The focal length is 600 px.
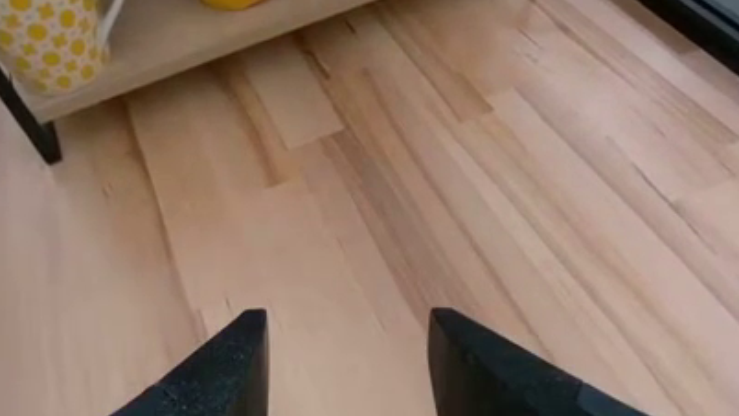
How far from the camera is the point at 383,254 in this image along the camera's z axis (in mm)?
351

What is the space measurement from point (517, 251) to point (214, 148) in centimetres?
20.9

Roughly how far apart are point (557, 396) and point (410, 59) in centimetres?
40.3

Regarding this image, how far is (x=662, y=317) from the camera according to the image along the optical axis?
0.324 meters

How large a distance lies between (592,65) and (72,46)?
350 millimetres

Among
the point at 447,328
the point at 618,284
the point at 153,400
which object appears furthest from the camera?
the point at 618,284

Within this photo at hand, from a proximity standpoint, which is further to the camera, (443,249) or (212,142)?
(212,142)

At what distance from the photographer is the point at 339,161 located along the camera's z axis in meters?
0.396

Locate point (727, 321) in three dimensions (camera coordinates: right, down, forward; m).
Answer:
(0.179, 0.058, 0.323)

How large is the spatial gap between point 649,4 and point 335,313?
1.131 ft

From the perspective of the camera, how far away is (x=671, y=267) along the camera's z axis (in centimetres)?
34.3

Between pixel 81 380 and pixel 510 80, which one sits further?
pixel 510 80

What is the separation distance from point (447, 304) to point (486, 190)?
0.275ft

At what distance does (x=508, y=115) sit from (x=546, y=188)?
65 mm

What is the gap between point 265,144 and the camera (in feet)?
1.333

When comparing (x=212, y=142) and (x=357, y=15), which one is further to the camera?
(x=357, y=15)

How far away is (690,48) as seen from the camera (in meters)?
0.452

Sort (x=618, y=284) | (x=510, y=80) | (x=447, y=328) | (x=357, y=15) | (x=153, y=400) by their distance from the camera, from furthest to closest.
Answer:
(x=357, y=15) > (x=510, y=80) > (x=618, y=284) > (x=447, y=328) > (x=153, y=400)

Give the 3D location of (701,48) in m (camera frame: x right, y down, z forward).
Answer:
(0.230, -0.111, 0.452)

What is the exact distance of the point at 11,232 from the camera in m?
0.365

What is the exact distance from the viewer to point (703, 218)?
362 mm

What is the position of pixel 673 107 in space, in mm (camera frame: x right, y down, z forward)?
(196, -65, 417)

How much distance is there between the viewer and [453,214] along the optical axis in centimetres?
36.7
